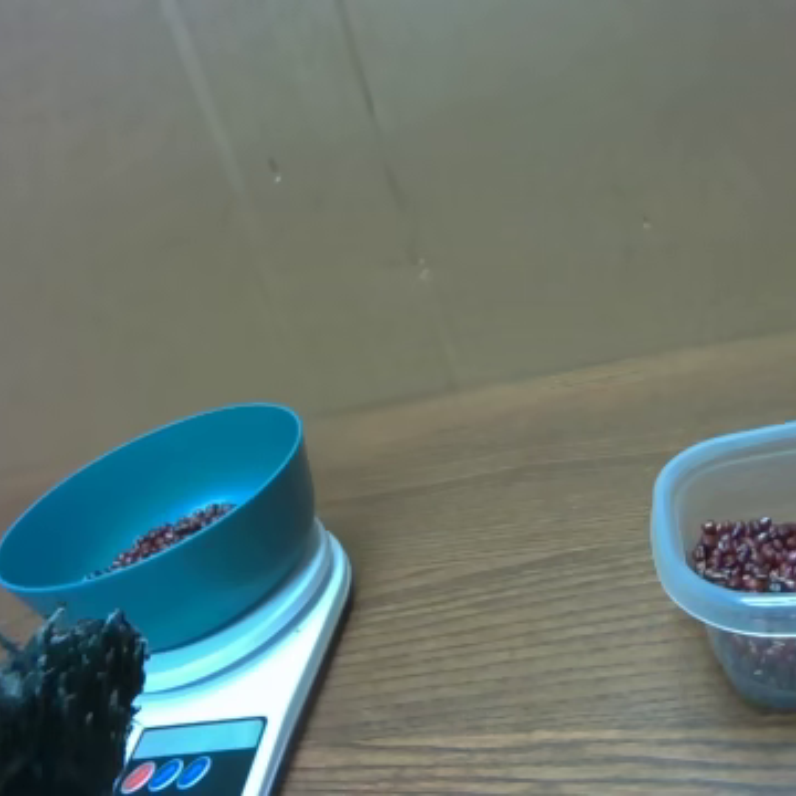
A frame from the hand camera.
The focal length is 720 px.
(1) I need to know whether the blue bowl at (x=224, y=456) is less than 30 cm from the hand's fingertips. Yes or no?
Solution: No
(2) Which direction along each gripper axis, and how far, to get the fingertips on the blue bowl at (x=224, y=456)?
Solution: 17.9 cm to the left; 15.9 cm down; 33.4 cm forward
